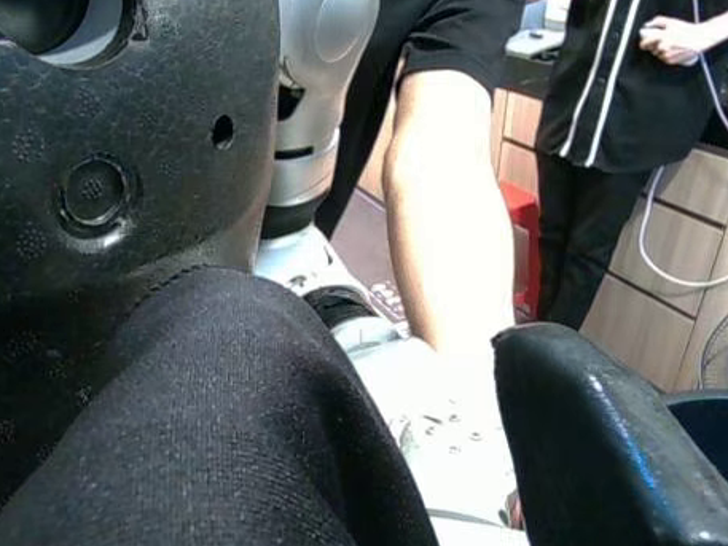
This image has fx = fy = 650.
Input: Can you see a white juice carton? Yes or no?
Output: No
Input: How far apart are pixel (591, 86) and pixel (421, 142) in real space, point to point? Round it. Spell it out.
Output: Ninety-two centimetres
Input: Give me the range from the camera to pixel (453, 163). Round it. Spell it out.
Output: Forty-eight centimetres
